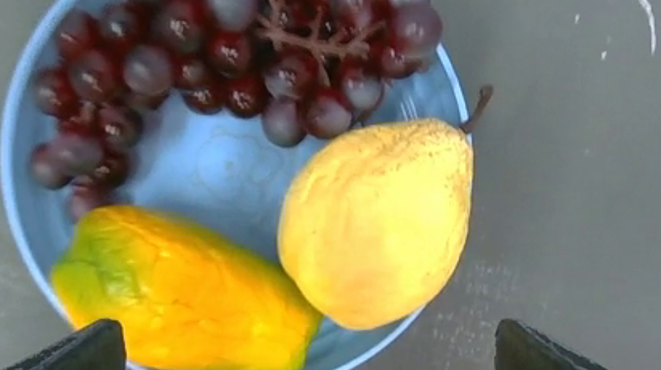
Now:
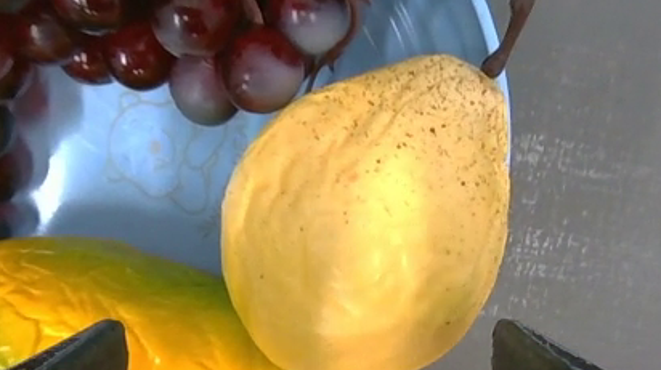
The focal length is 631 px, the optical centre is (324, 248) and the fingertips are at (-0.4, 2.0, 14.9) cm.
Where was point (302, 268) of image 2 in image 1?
[345, 224]
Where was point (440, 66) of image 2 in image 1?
[436, 123]
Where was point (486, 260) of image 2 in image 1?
[455, 237]
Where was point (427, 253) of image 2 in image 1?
[423, 225]
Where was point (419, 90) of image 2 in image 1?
[423, 132]
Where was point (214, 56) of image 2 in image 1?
[297, 101]
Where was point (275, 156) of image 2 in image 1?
[331, 159]
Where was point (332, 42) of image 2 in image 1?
[371, 103]
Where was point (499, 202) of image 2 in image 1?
[465, 205]
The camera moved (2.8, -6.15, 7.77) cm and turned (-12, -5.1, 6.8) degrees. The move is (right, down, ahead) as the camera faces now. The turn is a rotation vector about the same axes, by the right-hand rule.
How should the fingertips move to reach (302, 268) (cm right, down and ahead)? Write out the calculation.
In image 1: (345, 224)
Lens distortion: small
Corrected for the turn = (345, 224) rotated by (12, 5.1, -6.8) degrees = (392, 82)
Disparity in y = 82 - 268 = -186 px
Pixels from centre = 82 - 248 = -166 px
Depth = (focal length * move down - pixels from centre * move ahead) / disparity = (631 * (-6.15) - (-166) * 7.77) / (-186) = (-3880.65 - (-1289.82)) / (-186) = -2590.83 / (-186) = 13.9 cm
Right of the camera = (x - centre x) * depth / focal length = (302 - 324) * 13.9 / 631 = -0.5 cm
Down from the camera = (y - centre y) * depth / focal length = (268 - 248) * 13.9 / 631 = 0.4 cm
Offset = (right, down, depth) - fingertips = (-0.5, 0.4, 13.9) - (-0.4, 2.0, 14.9) = (-0.1, -1.6, -1.0) cm
Between the fingers? maybe
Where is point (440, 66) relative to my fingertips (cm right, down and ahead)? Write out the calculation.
In image 1: (436, 123)
Lens distortion: small
Corrected for the turn = (436, 123) rotated by (12, 5.1, -6.8) degrees = (480, -44)
Disparity in y = -44 - 66 = -110 px
Pixels from centre = -44 - 248 = -292 px
Depth = (focal length * move down - pixels from centre * move ahead) / disparity = (631 * (-6.15) - (-292) * 7.77) / (-110) = (-3880.65 - (-2268.84)) / (-110) = -1611.81 / (-110) = 14.7 cm
Right of the camera = (x - centre x) * depth / focal length = (440 - 324) * 14.7 / 631 = 2.7 cm
Down from the camera = (y - centre y) * depth / focal length = (66 - 248) * 14.7 / 631 = -4.2 cm
Offset = (right, down, depth) - fingertips = (2.7, -4.2, 14.7) - (-0.4, 2.0, 14.9) = (3.1, -6.2, -0.2) cm
Between the fingers? no
